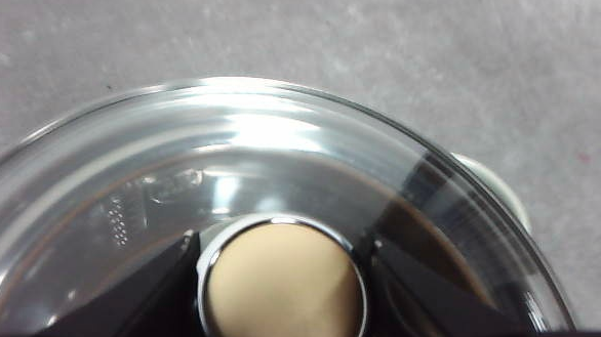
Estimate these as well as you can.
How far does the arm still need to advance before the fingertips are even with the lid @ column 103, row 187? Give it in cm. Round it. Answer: 5
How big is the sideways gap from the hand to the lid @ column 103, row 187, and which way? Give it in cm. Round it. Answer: 7 to the left
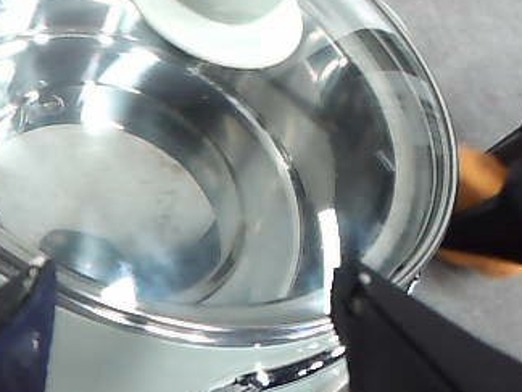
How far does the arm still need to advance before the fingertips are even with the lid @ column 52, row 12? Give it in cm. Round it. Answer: 22
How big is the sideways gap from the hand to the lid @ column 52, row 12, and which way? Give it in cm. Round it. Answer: 7 to the left
